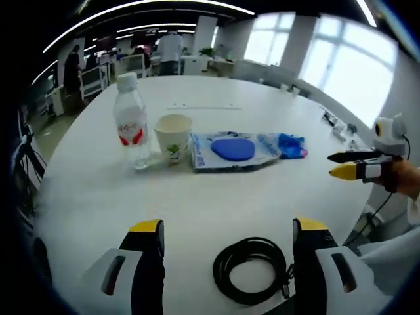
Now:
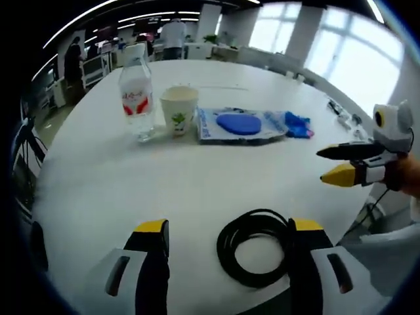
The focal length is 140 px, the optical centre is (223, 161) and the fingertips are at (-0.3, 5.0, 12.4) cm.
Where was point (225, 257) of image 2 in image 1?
[220, 279]
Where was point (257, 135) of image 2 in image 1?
[250, 161]
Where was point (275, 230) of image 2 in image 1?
[267, 255]
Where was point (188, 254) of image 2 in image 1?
[186, 276]
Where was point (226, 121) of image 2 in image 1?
[220, 148]
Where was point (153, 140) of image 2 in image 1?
[150, 168]
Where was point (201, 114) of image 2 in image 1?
[196, 141]
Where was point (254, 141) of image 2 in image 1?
[248, 167]
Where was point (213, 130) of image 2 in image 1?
[208, 157]
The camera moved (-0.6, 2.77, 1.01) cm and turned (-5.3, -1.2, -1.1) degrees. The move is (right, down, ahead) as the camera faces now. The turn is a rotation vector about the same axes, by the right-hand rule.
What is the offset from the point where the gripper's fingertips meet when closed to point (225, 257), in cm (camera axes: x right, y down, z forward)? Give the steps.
In image 1: (220, 279)
Lens distortion: too large to triangulate
Estimated depth ≈ 13.5 cm
Right of the camera ≈ 0.2 cm
Down from the camera ≈ 11.2 cm
Offset = (right, down, depth) − fingertips = (0.2, 11.2, 13.5) − (-0.3, 5.0, 12.4) = (0.5, 6.2, 1.1) cm
Between the fingers? no
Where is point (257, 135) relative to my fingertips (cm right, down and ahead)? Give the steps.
In image 1: (250, 161)
Lens distortion: small
Without the rotation = (250, 161) rotated by (5.3, 1.2, 1.1) degrees = (253, 149)
Shift in y = 149 − 135 = 14 px
Pixels from centre = 149 − 161 = -12 px
Depth = (focal length × move down − pixels from centre × move ahead) ÷ shift = (140 × 2.77 − (-12) × 1.01) ÷ 14 = (387.8 − (-12.12)) ÷ 14 = 399.92 ÷ 14 = 28.6 cm
Right of the camera ≈ 7.2 cm
Down from the camera ≈ -5.6 cm
Offset = (right, down, depth) − fingertips = (7.2, -5.6, 28.6) − (-0.3, 5.0, 12.4) = (7.5, -10.6, 16.2) cm
Between the fingers? no
